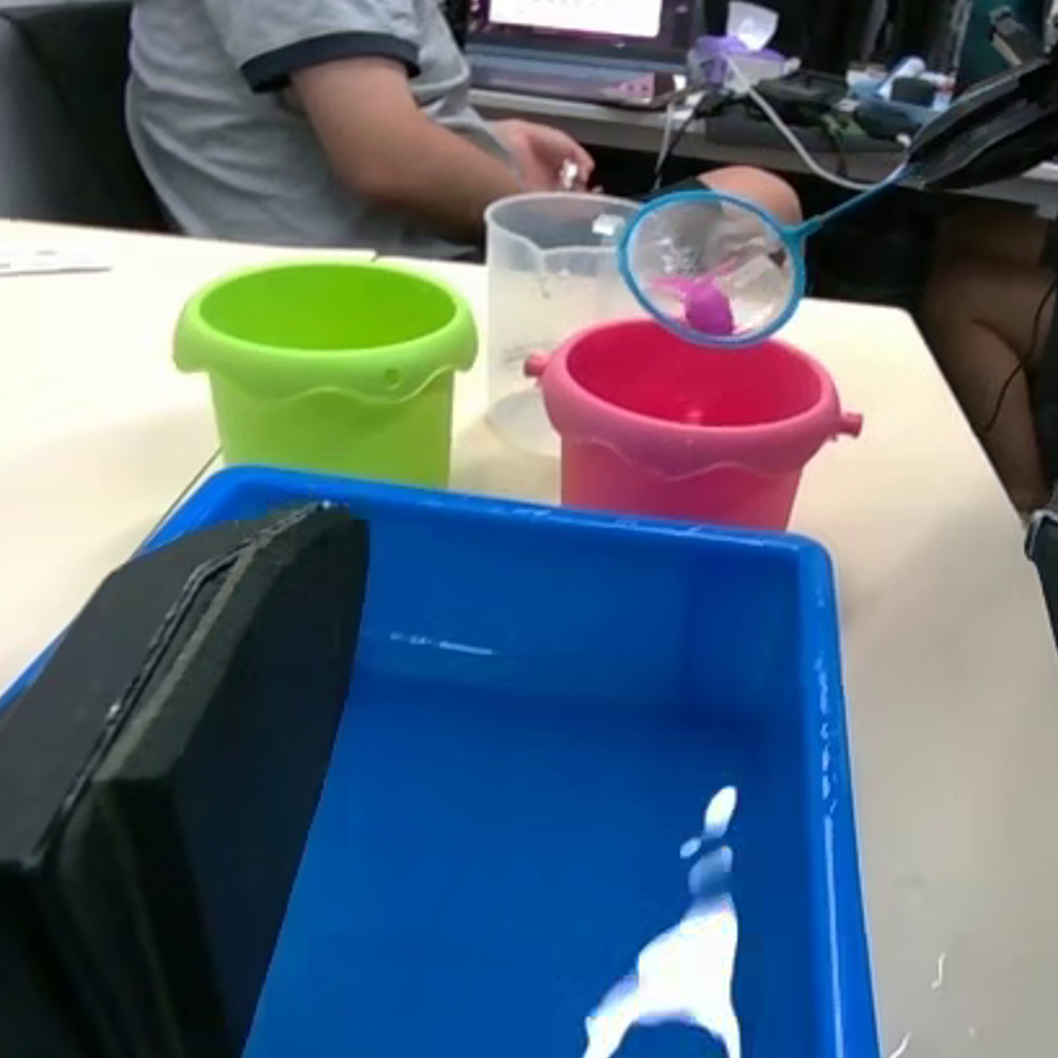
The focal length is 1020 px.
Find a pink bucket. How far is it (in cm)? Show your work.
Location: (694, 433)
Opposite edges: (547, 405), (832, 439)
Size in pixels = sqrt((832 - 547)^2 + (439 - 405)^2) = 287 px
Physical size ≈ 10.5 cm
Distance = focal length * physical size / size in pixels = 1020 * 10.5 / 287 = 37.3 cm
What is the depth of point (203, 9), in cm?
91.6
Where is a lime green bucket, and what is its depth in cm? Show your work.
Location: (332, 360)
Opposite edges: (174, 347), (454, 382)
Size in pixels = sqrt((454 - 174)^2 + (382 - 347)^2) = 282 px
Physical size ≈ 10.4 cm
Distance = focal length * physical size / size in pixels = 1020 * 10.4 / 282 = 37.6 cm
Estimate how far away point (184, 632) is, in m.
0.068
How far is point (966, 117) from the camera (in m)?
0.431
